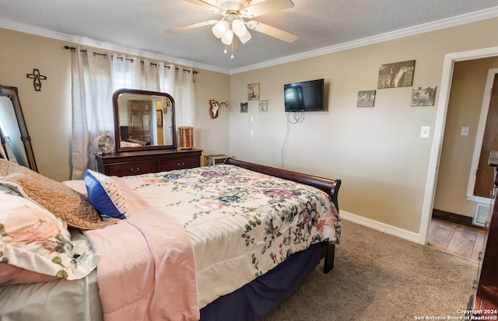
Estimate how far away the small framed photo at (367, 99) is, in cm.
277.5
